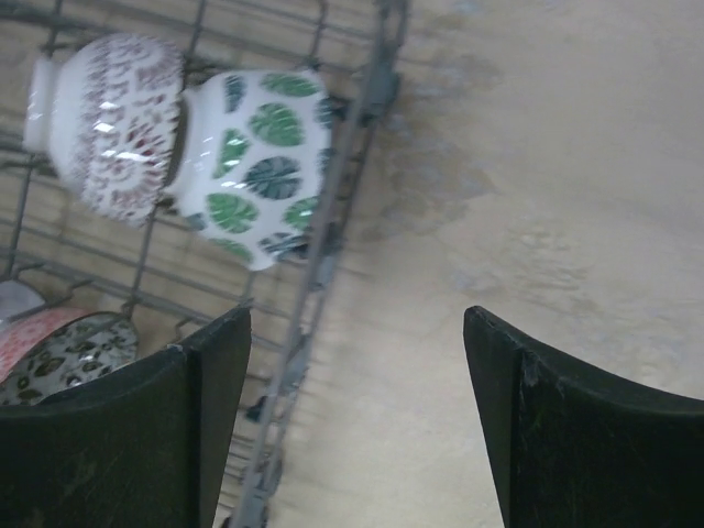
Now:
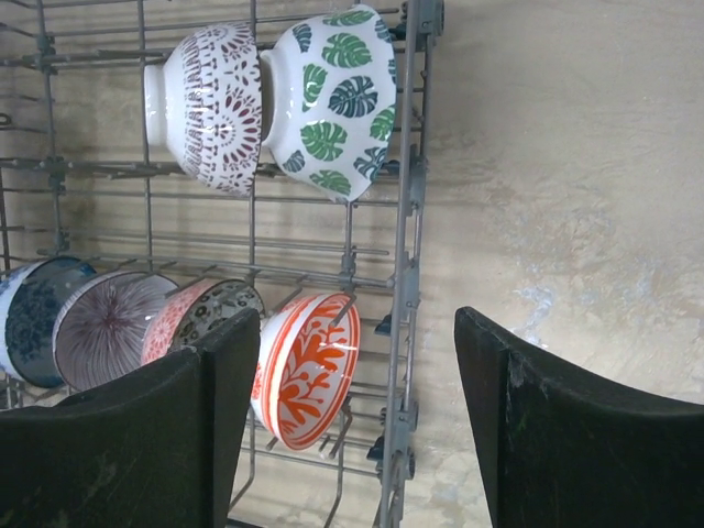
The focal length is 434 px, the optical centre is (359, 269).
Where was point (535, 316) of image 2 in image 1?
hidden
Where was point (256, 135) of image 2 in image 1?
moved
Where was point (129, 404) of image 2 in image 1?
on the gripper
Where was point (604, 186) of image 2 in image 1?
[682, 321]
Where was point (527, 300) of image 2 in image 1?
hidden
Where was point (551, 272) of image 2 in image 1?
hidden
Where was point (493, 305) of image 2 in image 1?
hidden
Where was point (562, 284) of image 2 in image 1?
hidden
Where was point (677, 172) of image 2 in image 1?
out of view
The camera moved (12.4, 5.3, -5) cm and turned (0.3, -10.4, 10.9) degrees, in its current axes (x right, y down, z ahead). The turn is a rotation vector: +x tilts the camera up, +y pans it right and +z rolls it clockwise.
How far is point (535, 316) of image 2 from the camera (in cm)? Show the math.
Same point in image 1: hidden, so can't triangulate
Estimated depth ≈ 36.3 cm
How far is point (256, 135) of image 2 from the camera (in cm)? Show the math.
Same point in image 1: it moved, so can't triangulate
Estimated depth ≈ 25.4 cm
